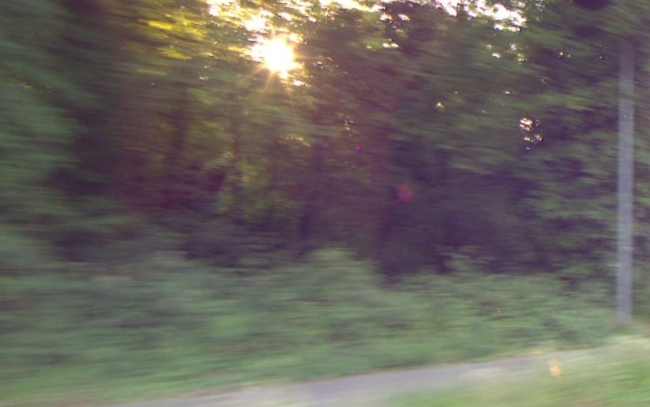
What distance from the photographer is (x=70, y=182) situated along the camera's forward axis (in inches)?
593

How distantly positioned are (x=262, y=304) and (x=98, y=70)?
18.4ft

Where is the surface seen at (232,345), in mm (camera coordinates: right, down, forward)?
(-1146, 1752, 10338)

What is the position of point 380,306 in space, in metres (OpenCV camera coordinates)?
(0.84, 1.46, 11.62)

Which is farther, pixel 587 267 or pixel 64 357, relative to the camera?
pixel 587 267

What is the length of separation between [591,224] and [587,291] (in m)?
1.27

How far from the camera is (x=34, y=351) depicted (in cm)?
910

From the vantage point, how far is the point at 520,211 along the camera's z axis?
1592cm

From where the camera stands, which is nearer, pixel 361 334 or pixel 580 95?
pixel 361 334

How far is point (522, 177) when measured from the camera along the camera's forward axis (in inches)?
601

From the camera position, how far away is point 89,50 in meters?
14.3

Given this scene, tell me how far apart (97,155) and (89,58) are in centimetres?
159

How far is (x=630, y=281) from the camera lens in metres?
16.9

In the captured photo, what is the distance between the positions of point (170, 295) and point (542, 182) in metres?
7.93

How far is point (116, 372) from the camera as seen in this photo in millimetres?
9210

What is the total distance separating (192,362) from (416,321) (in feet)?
12.6

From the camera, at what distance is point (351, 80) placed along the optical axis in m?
21.2

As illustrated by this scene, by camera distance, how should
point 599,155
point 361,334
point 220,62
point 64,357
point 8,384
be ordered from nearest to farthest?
point 8,384
point 64,357
point 361,334
point 220,62
point 599,155

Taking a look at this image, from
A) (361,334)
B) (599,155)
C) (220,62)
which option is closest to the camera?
(361,334)

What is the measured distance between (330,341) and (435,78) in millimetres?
5522

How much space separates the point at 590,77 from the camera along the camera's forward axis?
48.6 feet

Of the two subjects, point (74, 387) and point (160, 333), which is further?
point (160, 333)

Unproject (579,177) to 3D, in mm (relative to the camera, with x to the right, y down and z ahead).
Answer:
(4890, -491, 14750)
